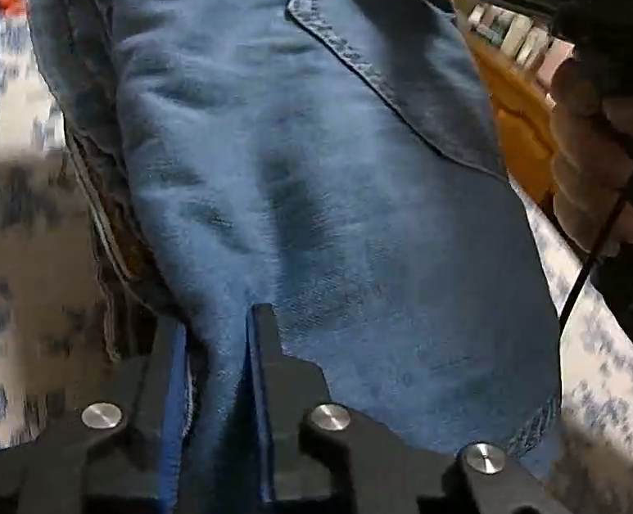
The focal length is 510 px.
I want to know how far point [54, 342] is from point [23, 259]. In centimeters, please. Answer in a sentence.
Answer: The estimated distance from point [23, 259] to point [54, 342] is 4.1 centimeters.
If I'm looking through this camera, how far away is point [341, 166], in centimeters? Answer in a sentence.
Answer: The camera is separated from point [341, 166] by 14.4 centimeters.
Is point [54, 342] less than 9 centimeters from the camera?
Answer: No
